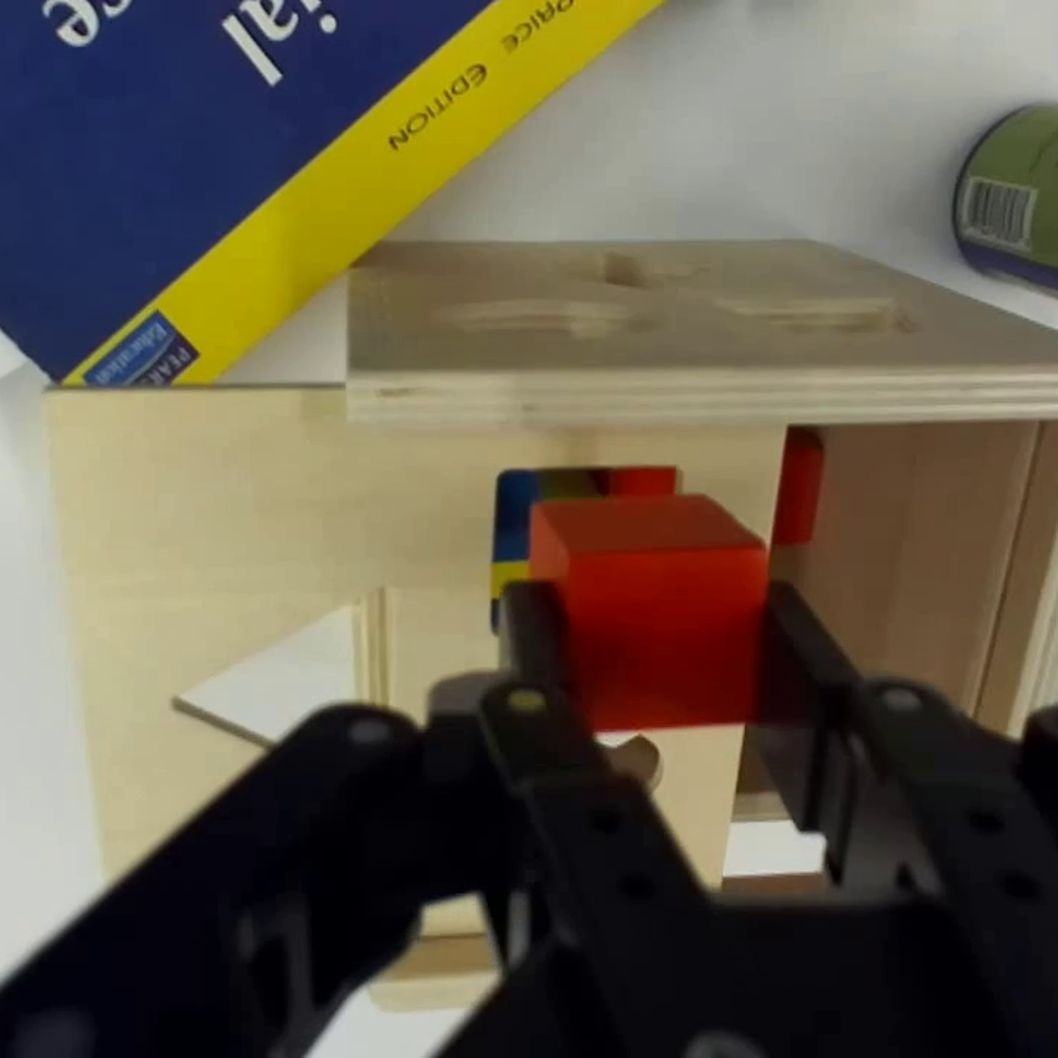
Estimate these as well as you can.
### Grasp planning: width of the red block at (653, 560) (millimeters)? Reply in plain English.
I'd put it at 29 millimeters.

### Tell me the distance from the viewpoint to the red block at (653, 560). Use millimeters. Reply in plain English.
The red block at (653, 560) sits about 154 millimeters away.

